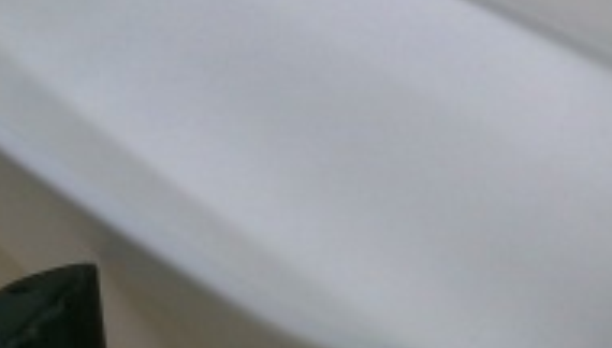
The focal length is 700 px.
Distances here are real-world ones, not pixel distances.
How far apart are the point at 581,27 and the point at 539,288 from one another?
0.341ft

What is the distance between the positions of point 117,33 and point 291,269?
0.12 m

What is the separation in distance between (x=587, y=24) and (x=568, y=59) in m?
0.01

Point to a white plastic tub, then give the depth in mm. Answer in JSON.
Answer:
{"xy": [339, 182], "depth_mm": 198}

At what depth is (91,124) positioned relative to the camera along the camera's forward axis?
21.7 centimetres

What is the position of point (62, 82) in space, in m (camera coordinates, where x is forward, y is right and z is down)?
(0.230, -0.077, -0.029)

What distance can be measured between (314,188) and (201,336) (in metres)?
0.12

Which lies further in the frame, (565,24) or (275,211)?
(565,24)

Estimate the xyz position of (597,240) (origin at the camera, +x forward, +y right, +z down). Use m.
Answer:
(0.183, 0.078, 0.018)

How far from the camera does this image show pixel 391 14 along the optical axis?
0.25m

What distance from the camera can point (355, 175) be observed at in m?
0.20

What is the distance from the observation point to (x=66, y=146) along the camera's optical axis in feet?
0.69

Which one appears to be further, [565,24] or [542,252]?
[565,24]

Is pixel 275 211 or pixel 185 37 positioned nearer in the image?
pixel 275 211

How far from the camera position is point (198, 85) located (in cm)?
22.7

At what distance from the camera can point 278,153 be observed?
0.678 ft

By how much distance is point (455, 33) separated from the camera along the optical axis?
0.788 ft

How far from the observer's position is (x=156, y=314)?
3.51 inches
